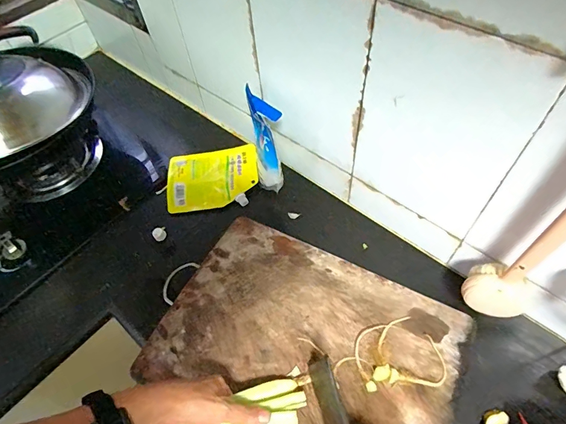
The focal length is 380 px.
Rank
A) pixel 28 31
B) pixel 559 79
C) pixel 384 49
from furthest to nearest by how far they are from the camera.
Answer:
pixel 28 31 > pixel 384 49 > pixel 559 79

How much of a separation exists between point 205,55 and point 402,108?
0.726m

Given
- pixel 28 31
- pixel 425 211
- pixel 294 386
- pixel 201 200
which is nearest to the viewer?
pixel 294 386

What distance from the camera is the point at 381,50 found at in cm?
44.1

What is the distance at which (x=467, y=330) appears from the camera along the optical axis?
534 mm

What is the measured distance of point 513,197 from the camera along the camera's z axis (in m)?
0.448

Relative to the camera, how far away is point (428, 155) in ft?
1.704

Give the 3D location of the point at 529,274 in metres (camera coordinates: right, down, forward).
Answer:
(0.331, 0.085, 0.506)

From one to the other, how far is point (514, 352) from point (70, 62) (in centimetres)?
102.3

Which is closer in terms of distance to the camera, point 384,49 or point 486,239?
point 384,49

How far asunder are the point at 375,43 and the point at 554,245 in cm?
29.5

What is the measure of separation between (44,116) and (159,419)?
541mm

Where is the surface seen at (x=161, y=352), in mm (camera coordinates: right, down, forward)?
(-178, 204, 550)

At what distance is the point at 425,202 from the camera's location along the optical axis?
1.892 feet

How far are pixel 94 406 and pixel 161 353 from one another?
6.75 inches

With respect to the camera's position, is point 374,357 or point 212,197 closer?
point 374,357

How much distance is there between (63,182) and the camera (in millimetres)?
777

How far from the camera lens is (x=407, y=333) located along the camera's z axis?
53.7 cm

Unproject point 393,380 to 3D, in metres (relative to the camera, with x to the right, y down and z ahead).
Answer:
(0.145, 0.223, 0.497)

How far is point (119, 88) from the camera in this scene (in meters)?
0.867

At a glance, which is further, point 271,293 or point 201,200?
point 201,200

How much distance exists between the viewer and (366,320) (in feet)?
1.813
